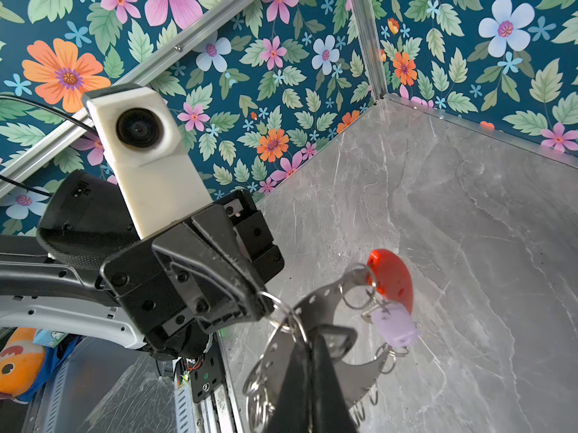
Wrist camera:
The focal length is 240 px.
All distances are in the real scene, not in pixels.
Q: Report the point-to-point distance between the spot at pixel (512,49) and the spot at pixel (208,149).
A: My estimate is 26.5 in.
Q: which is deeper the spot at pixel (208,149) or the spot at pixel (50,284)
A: The spot at pixel (208,149), by depth.
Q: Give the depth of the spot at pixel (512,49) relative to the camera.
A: Roughly 15.0 in.
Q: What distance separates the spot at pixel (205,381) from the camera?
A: About 19.9 in.
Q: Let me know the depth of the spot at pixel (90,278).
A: 9.4 in.
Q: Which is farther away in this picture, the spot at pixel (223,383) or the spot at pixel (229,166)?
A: The spot at pixel (229,166), it's more distant.
